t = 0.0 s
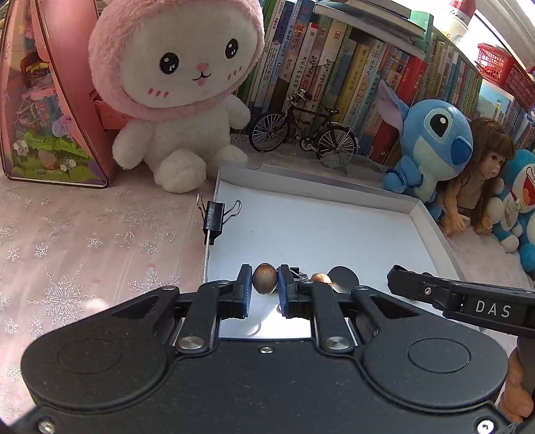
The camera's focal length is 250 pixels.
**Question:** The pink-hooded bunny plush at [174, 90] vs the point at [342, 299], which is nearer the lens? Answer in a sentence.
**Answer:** The point at [342, 299] is closer to the camera.

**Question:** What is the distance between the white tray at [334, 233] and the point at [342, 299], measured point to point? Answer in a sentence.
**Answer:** I get 190 millimetres.

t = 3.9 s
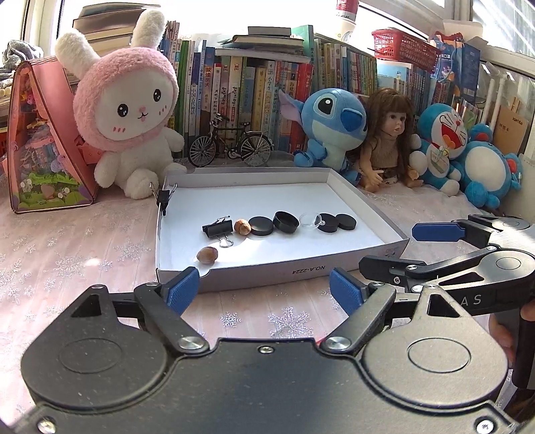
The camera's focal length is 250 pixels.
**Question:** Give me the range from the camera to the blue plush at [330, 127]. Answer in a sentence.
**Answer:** That's 436 millimetres.

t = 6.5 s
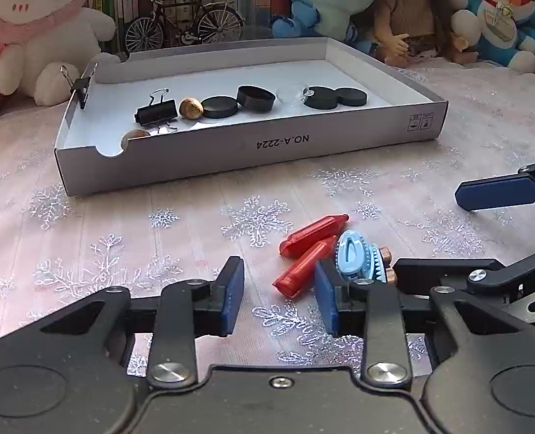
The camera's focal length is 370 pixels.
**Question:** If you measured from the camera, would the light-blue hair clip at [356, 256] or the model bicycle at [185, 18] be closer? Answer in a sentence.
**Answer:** The light-blue hair clip is closest.

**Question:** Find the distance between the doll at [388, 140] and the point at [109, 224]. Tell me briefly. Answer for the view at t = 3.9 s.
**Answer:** Somewhere around 560 millimetres.

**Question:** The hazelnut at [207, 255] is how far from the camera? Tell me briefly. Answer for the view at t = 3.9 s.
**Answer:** Looks like 254 millimetres.

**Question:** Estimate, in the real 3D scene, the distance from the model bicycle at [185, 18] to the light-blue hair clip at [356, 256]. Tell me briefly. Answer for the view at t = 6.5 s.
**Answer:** roughly 462 millimetres

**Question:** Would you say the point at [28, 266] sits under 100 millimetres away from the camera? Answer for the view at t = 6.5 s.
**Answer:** No

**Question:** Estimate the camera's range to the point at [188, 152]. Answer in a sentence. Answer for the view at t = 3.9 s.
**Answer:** The point at [188, 152] sits about 465 millimetres away.

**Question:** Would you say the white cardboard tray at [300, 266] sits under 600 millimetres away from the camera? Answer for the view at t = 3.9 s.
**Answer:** Yes

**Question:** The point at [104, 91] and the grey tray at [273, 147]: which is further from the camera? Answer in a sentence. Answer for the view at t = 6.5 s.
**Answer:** The point at [104, 91] is deeper.

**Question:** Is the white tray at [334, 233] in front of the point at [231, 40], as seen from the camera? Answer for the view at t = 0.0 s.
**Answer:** No

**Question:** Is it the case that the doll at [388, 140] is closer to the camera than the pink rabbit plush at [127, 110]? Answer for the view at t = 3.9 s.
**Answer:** No

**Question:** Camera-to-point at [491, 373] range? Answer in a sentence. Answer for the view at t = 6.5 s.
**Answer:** The camera is 55 millimetres from the point at [491, 373].

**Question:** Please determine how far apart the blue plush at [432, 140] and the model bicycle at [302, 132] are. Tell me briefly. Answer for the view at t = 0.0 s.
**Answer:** Around 203 millimetres.

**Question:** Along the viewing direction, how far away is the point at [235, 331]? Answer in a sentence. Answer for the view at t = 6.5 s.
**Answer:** The point at [235, 331] sits about 158 millimetres away.

